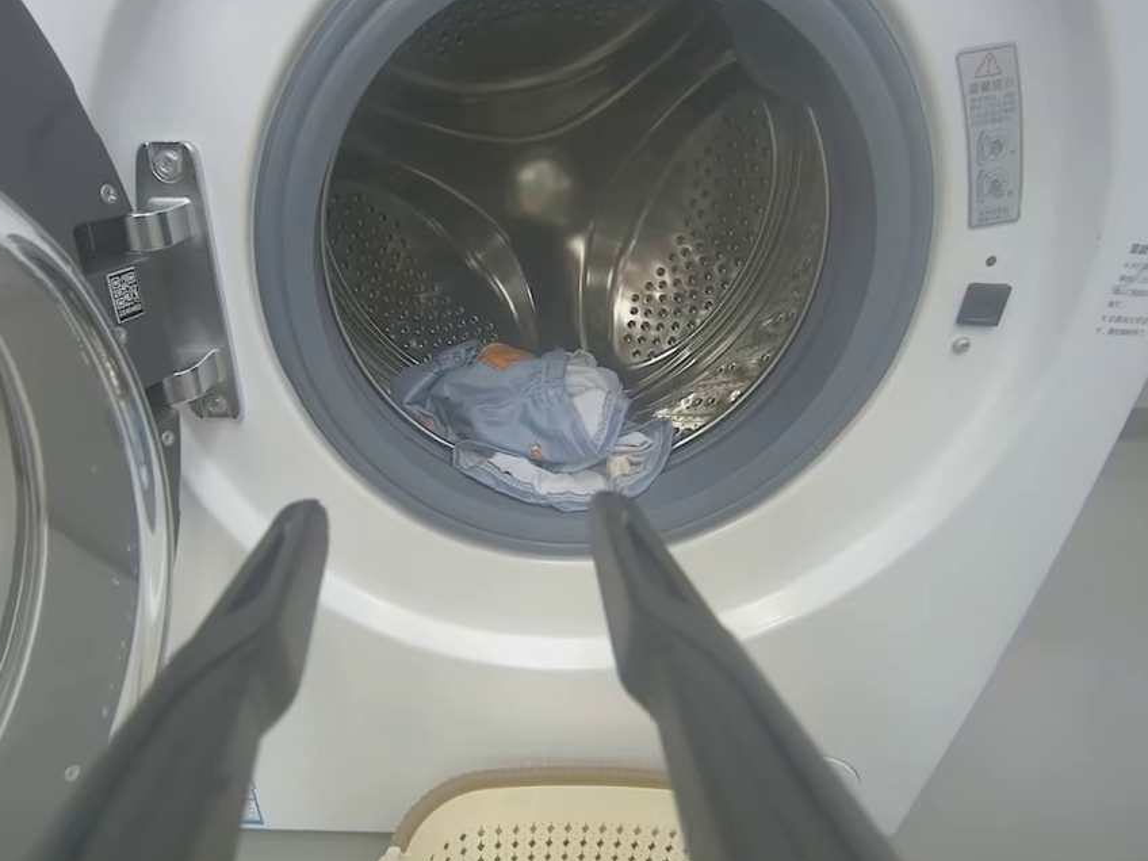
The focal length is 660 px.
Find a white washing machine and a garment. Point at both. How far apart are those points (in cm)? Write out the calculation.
White washing machine: at (437, 83), depth ~ 61.3 cm
Garment: at (527, 412), depth ~ 46.7 cm
Offset in the image plane ~ 32.7 cm
Depth offset = 61.3 - 46.7 = 14.6 cm
Distance = sqrt(offset in the image plane**2 + depth offset**2) = sqrt(32.7**2 + 14.6**2) = 35.8 cm
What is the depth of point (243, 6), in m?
0.279
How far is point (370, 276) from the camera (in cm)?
72.5
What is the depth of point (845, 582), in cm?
40.6
